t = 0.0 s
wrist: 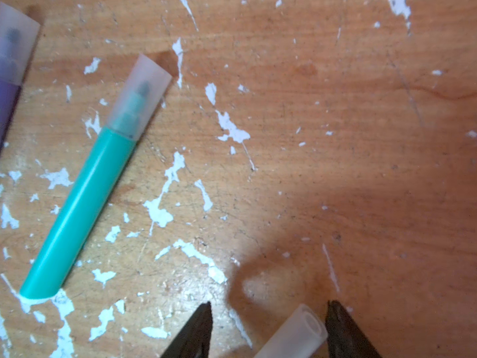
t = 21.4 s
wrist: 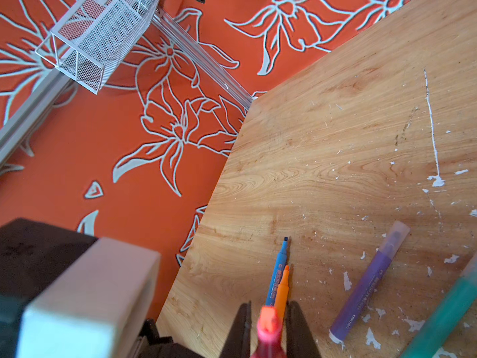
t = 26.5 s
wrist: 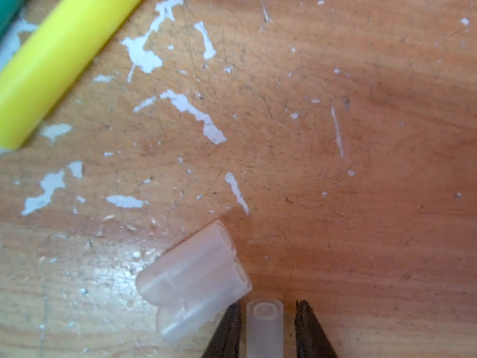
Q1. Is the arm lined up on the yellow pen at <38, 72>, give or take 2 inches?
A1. Nope

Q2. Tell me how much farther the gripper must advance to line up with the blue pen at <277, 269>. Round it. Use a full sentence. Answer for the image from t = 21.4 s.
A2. Looking down the gripper's axis, the fingertips are behind the blue pen at <277, 269> by 7 inches.

